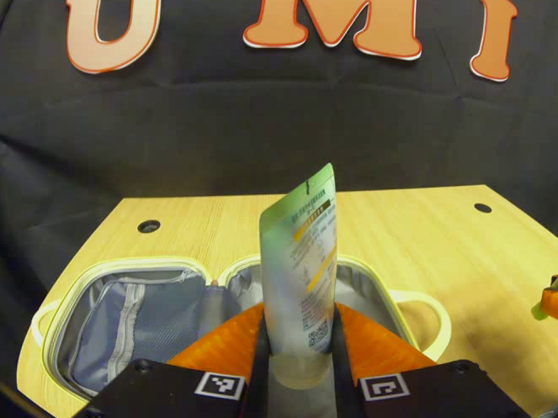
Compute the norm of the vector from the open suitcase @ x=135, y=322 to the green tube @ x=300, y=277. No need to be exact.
They're about 32 cm apart.

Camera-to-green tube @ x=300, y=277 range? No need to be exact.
10 cm from the camera.

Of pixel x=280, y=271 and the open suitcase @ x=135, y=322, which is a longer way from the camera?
The open suitcase @ x=135, y=322, by depth.

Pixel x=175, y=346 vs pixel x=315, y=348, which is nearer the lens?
Going with pixel x=315, y=348.

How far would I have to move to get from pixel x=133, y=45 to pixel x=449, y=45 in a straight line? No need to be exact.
Just about 69 cm.

